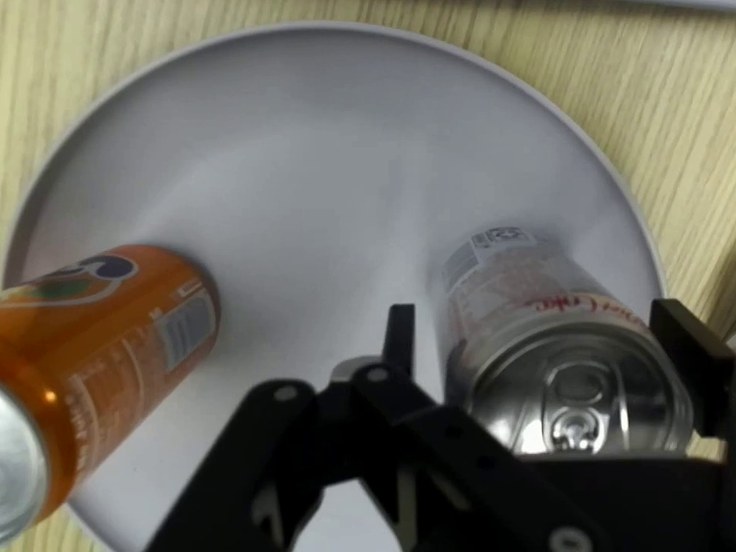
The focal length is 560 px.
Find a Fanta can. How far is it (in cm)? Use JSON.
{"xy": [96, 360], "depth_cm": 15.0}
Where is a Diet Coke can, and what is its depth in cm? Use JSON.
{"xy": [548, 338], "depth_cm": 12.9}
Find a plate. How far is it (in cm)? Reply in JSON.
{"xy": [333, 154], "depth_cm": 21.2}
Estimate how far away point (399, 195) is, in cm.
21.6
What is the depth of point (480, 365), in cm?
13.2
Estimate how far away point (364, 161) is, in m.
0.213
